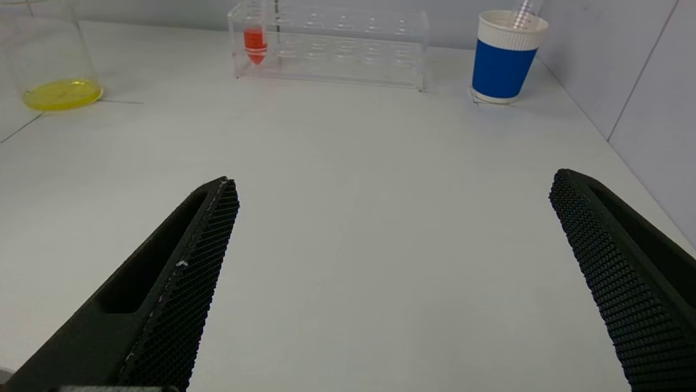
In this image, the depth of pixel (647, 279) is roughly 78 mm.
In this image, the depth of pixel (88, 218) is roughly 315 mm.
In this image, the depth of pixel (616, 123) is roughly 431 mm.
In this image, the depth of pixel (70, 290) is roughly 261 mm.
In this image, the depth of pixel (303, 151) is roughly 397 mm.
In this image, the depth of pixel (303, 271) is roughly 281 mm.
